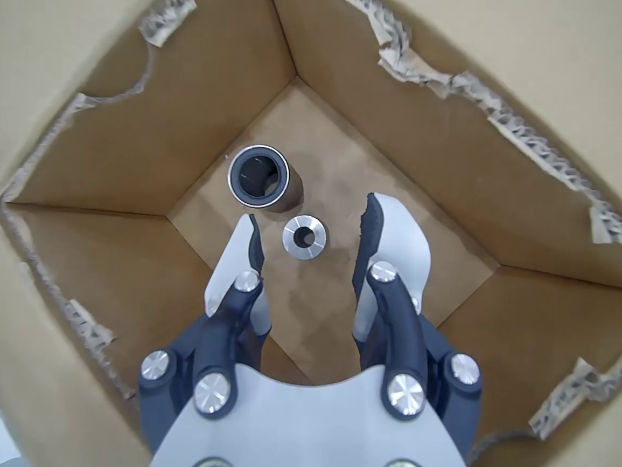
- Work out how far the small silver bushing located at x=303, y=238 is from the dark hollow cylinder located at x=259, y=182.
- 6.4 cm
- gripper aperture needed for the small silver bushing?
- 3.8 cm
